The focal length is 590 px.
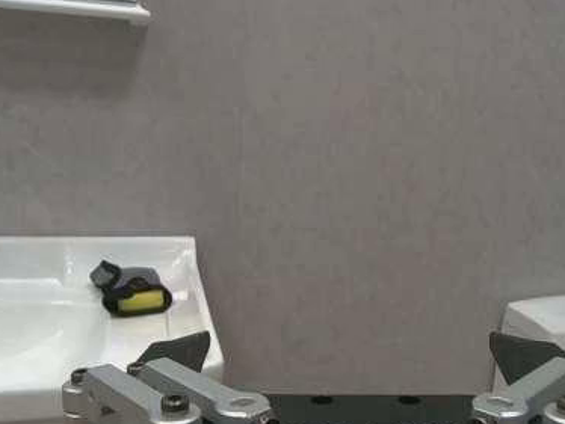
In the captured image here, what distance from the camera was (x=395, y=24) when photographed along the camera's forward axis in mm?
1097

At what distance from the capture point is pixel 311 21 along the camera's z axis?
106.2 centimetres

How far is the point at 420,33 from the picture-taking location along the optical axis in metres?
1.112

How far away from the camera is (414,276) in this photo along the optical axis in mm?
1216

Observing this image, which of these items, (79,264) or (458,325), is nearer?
(79,264)

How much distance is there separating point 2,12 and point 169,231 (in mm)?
443

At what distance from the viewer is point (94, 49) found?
99.3 cm

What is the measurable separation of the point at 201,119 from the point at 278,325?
0.426 metres

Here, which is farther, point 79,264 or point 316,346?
point 316,346

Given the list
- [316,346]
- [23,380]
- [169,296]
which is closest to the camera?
[23,380]

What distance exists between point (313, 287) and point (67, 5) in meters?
0.656

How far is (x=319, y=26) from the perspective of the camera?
1066 mm

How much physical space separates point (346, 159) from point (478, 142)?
0.932ft

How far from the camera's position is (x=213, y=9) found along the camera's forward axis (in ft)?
3.351

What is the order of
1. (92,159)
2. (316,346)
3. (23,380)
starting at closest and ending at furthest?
1. (23,380)
2. (92,159)
3. (316,346)

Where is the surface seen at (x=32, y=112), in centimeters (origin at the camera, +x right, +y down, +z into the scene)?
(-40.8, -16.4, 99.4)

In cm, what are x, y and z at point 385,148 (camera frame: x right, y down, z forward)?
(20.2, -12.4, 114.4)

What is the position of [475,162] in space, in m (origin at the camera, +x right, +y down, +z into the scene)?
(0.396, -0.102, 1.192)

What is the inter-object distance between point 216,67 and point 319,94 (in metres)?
0.193

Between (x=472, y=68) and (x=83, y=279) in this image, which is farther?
(x=472, y=68)

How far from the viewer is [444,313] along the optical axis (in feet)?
4.098

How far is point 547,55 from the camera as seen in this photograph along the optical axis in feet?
3.873

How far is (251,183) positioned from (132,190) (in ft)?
0.693
